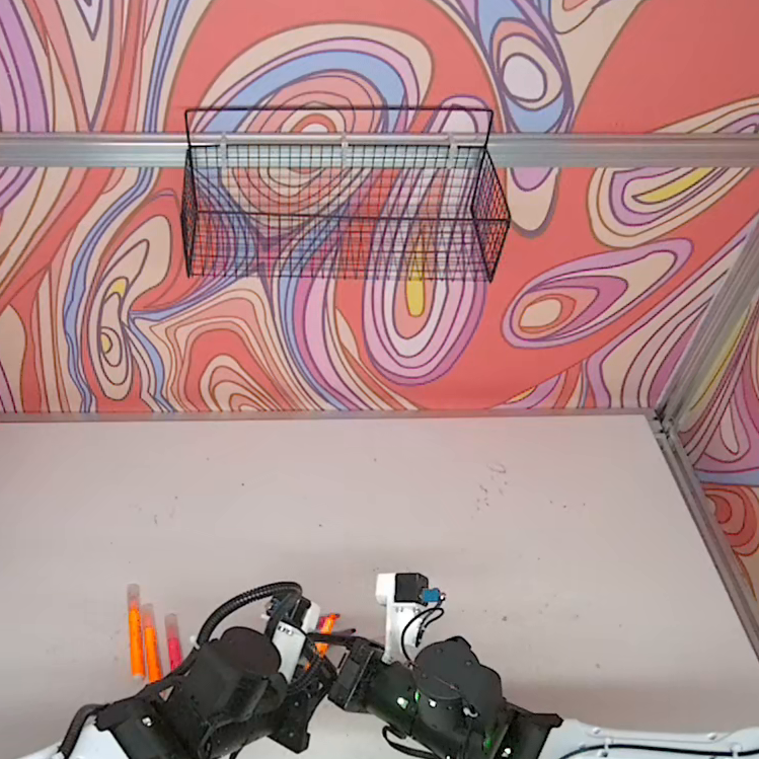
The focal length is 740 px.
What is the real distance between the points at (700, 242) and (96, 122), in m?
0.846
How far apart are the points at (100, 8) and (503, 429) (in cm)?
83.8
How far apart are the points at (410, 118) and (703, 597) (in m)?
0.757
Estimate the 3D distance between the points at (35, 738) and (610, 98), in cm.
94.9
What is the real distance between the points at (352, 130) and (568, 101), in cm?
26.8
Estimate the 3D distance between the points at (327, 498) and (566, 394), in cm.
47.6
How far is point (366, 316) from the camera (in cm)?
115.6
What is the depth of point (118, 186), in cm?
98.5
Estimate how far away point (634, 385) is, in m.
1.267
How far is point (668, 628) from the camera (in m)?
1.000
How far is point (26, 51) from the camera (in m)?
0.858
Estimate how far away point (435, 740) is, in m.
0.671
